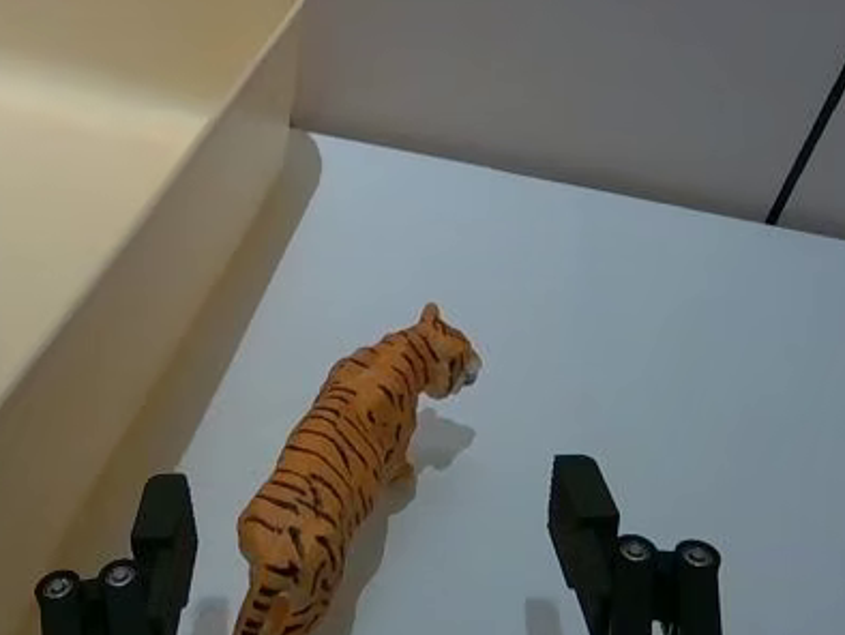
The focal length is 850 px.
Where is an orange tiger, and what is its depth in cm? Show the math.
Pixel: (350, 440)
Opposite edges: (274, 463), (363, 520)
Size in the image = sqrt((363 - 274)^2 + (520 - 463)^2) = 106 px
Actual size ≈ 2.5 cm
Distance = focal length * actual size / size in the image = 850 * 2.5 / 106 = 20.0 cm
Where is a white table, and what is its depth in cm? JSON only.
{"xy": [781, 395], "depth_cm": 29.2}
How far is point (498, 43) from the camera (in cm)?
33.9
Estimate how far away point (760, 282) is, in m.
0.329
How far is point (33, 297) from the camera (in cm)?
28.7
